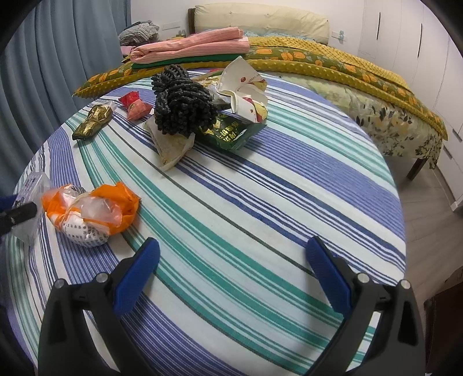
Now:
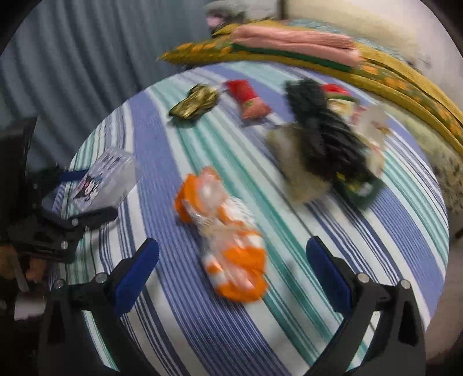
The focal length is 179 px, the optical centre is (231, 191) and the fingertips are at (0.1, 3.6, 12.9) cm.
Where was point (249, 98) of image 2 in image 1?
[132, 102]
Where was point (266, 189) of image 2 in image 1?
[141, 167]
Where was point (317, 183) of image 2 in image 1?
[177, 141]
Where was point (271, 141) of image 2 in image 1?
[147, 129]
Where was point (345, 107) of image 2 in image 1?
[216, 79]
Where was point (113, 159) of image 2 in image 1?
[31, 181]
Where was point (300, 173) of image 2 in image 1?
[162, 140]
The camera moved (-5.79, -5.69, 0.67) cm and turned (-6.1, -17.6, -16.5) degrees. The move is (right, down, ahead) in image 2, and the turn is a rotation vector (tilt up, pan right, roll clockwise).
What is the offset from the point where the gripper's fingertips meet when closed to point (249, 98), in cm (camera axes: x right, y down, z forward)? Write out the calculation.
Match in image 1: (132, 102)
Lens distortion: too large to triangulate
Depth by eye ≈ 21.5 cm
Right of the camera ≈ 2.4 cm
Down from the camera ≈ -12.5 cm
From the fingertips = (right, down, depth) - fingertips = (2.4, -12.5, 21.5) - (0.1, 3.6, 12.9) = (2.3, -16.1, 8.6) cm
Between the fingers? no
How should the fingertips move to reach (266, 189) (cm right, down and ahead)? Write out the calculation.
Match in image 1: (141, 167)
Lens distortion: too large to triangulate
Depth by eye ≈ 16.8 cm
Right of the camera = (x - centre x) · depth / focal length = (266 - 231) · 16.8 / 179 = 3.3 cm
Down from the camera = (y - centre y) · depth / focal length = (189 - 191) · 16.8 / 179 = -0.2 cm
From the fingertips = (right, down, depth) - fingertips = (3.3, -0.2, 16.8) - (0.1, 3.6, 12.9) = (3.2, -3.8, 3.9) cm
Between the fingers? no
